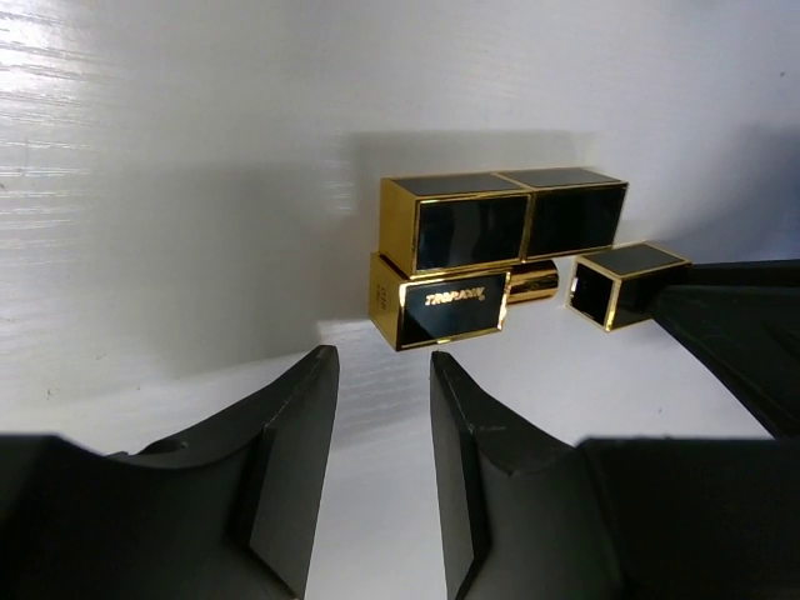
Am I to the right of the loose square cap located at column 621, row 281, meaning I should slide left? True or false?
False
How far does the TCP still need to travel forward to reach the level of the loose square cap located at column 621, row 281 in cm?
Approximately 3.3 cm
